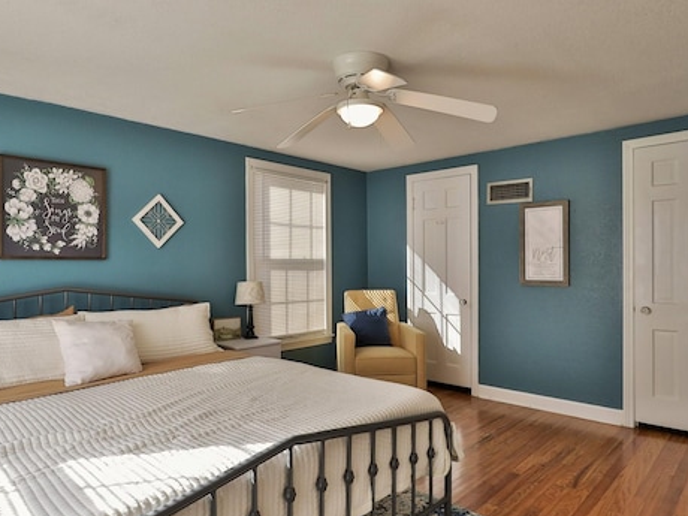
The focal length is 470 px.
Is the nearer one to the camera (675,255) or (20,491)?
(20,491)

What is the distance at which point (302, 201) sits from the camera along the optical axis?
4800 millimetres

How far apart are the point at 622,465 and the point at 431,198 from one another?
9.48 ft

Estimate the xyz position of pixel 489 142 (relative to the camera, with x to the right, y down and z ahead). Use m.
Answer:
(1.31, -1.05, 4.34)

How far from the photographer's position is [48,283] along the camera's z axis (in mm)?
3023

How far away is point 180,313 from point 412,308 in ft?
9.06

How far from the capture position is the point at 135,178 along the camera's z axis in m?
3.50

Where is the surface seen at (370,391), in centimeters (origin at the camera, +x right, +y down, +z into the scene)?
(13, 68, 240)

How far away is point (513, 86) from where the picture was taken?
2942mm

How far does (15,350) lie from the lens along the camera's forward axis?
7.71 feet

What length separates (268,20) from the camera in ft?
6.78

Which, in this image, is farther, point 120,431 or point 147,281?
point 147,281

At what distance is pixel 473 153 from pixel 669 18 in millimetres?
2541

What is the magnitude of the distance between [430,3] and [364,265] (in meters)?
3.82

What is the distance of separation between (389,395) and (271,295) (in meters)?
2.36

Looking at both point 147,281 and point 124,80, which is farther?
point 147,281

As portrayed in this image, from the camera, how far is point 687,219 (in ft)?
12.0

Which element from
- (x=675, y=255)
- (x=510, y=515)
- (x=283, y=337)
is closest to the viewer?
(x=510, y=515)

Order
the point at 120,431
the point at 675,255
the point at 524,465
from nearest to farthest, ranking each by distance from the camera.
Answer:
the point at 120,431, the point at 524,465, the point at 675,255

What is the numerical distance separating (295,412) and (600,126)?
11.1ft

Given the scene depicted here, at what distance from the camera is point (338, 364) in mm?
4187

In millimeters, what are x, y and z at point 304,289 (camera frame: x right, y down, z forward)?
(-422, 326, 4813)

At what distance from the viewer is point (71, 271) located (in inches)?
123
